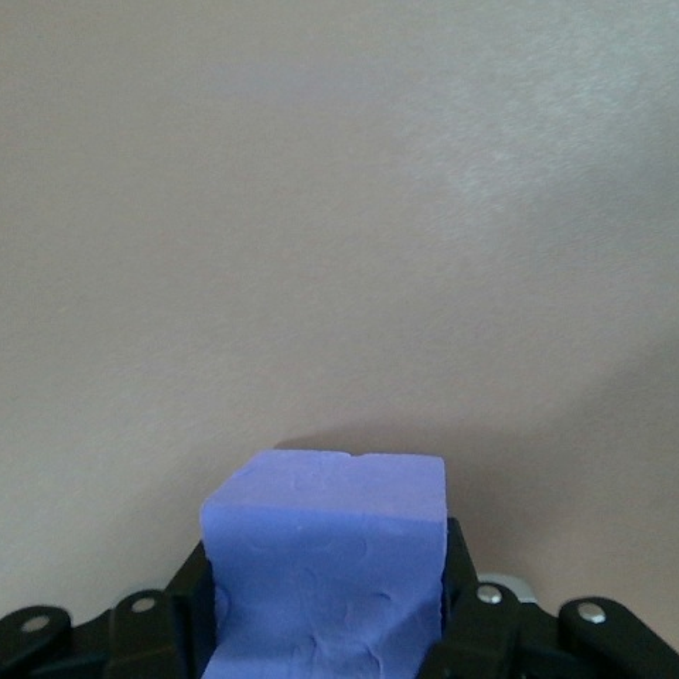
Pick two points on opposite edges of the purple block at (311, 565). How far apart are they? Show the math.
Physical span ≈ 5.5 cm
Endpoints: (212, 565), (443, 565)
Apparent span = 443 − 212 = 231 px
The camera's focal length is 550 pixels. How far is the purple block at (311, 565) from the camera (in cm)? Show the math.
Depth = focal length × physical span / apparent span = 550 × 5.5 / 231 = 13.1 cm
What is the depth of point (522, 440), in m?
0.182
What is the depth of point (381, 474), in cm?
15.2
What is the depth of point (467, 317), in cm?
18.2
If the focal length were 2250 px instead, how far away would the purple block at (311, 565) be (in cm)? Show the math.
Depth = focal length × physical span / apparent span = 2250 × 5.5 / 231 = 53.6 cm
